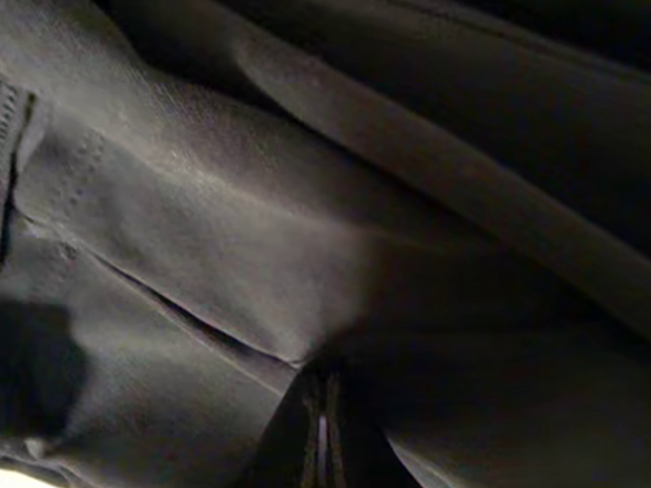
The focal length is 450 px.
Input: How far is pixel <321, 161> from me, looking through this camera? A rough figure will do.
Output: 8 cm
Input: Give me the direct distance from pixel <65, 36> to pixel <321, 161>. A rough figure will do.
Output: 5 cm
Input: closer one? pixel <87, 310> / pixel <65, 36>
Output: pixel <65, 36>
